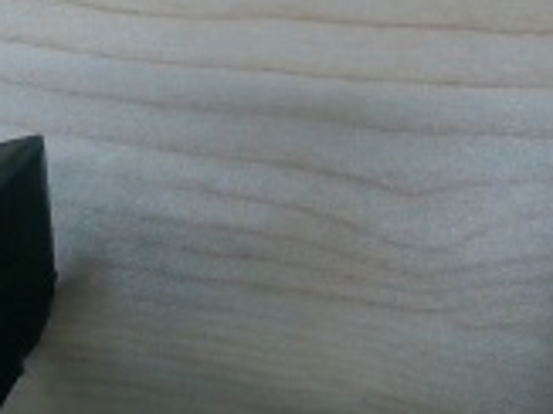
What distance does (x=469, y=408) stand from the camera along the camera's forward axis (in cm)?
10.1

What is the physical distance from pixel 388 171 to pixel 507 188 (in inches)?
0.71

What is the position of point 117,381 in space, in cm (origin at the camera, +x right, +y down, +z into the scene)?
(-2.1, 2.3, 10.0)

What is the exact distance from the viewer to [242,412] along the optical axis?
0.322 ft

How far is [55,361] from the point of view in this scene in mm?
103

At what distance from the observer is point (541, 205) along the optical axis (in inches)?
4.35

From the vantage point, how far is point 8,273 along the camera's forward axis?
8.0 centimetres

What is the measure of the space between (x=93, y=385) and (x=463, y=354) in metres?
0.050

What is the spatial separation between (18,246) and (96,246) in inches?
0.98

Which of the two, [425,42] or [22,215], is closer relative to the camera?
[22,215]

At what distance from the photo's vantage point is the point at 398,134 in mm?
115

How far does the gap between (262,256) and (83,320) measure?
2.7 centimetres

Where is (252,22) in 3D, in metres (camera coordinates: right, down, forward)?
(-0.004, -0.031, 0.122)

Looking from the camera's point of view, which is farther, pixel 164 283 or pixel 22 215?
pixel 164 283

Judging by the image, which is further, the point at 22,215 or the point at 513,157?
the point at 513,157

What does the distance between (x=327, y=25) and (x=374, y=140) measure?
0.075 feet

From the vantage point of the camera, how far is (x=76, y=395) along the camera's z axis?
0.325 ft

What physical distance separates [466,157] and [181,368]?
0.173 ft

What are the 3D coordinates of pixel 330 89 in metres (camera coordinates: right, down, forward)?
(0.009, -0.019, 0.118)

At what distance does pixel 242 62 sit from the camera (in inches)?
4.70

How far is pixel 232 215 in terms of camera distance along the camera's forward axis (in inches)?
4.30
